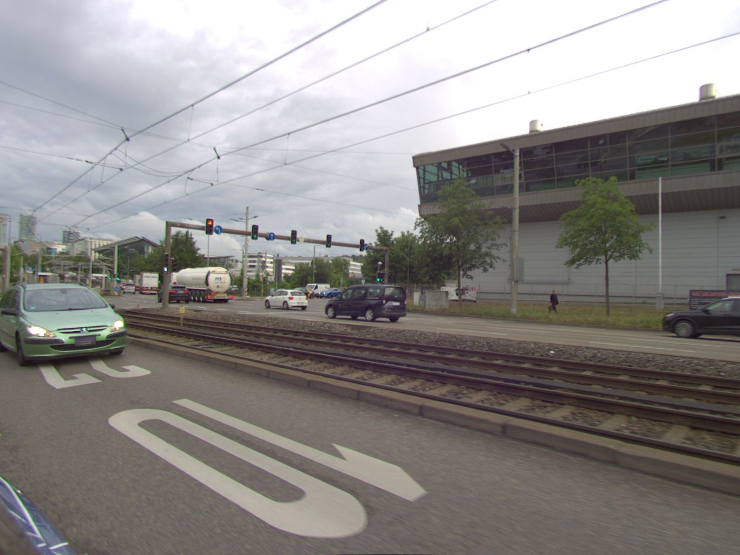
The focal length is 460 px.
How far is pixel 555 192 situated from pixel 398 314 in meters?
27.6

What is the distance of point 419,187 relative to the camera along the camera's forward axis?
2011 inches

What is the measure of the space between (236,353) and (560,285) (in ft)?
131

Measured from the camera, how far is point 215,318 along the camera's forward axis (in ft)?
76.0

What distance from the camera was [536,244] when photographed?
4691 centimetres

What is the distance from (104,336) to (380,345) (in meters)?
6.80

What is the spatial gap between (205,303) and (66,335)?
35.5 m

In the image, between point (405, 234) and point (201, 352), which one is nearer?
point (201, 352)

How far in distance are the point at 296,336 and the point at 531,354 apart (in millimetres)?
8365

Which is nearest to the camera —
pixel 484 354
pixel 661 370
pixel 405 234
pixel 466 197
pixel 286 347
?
pixel 661 370

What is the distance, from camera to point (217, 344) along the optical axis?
1353 centimetres

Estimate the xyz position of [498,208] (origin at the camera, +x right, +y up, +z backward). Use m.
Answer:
(12.79, 6.65, -45.45)

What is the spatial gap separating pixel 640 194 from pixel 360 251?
23.8 m

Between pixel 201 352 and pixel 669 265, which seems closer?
pixel 201 352

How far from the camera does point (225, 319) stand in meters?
22.3

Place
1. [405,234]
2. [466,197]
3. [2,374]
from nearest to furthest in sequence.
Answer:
[2,374]
[466,197]
[405,234]

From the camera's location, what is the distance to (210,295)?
4270 centimetres

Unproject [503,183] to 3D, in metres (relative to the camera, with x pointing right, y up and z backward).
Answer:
(13.43, 9.13, -45.69)

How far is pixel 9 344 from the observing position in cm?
958

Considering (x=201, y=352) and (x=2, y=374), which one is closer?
(x=2, y=374)

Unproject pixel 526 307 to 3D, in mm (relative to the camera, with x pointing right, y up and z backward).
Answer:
(13400, -2474, -39122)

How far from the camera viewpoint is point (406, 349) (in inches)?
494

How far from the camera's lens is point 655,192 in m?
36.7
